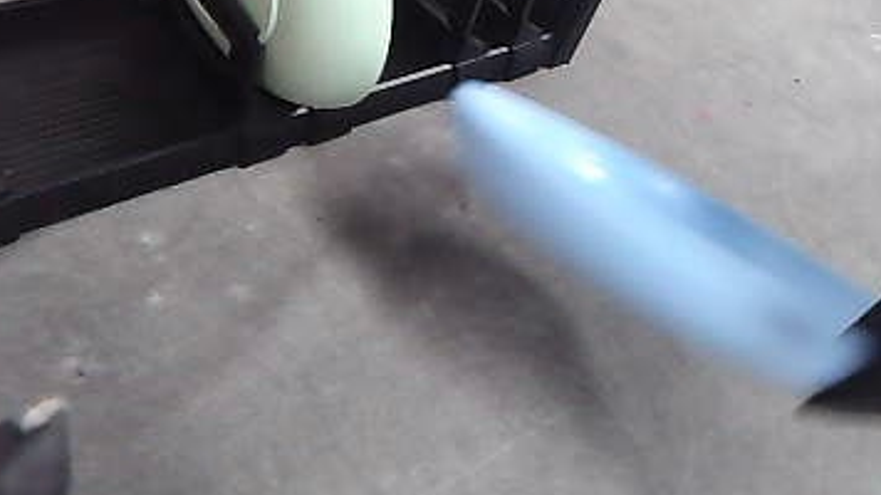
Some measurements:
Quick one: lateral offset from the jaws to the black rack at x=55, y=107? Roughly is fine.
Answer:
Left 20 cm.
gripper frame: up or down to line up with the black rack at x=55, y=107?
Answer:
Down.
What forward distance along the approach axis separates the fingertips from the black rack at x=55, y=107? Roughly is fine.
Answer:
37 cm.
